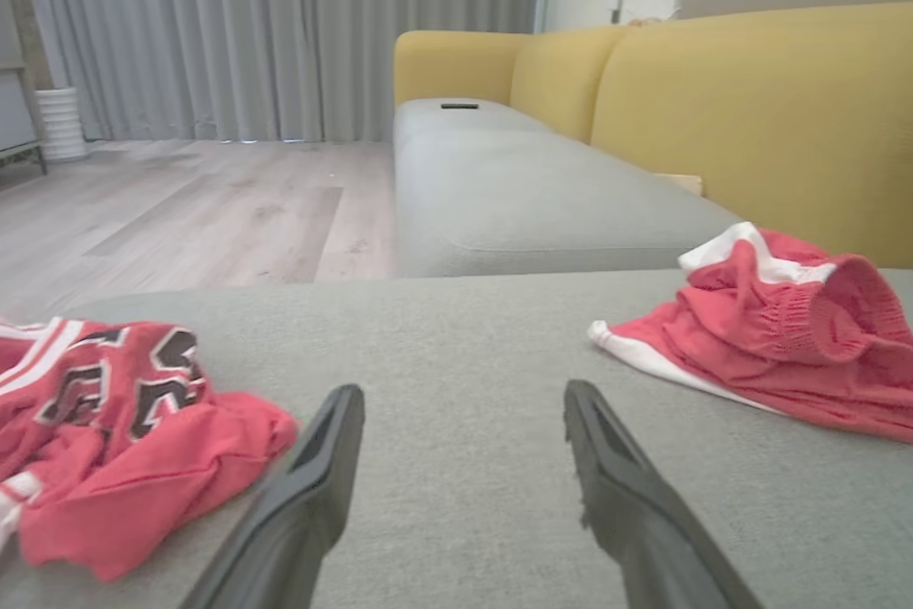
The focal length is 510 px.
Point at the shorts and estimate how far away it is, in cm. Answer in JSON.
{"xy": [815, 343], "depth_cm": 28.2}
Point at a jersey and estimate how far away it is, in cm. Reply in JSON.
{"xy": [54, 424], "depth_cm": 23.8}
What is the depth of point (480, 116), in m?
1.848
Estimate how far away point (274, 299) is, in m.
0.445
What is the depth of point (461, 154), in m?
1.152
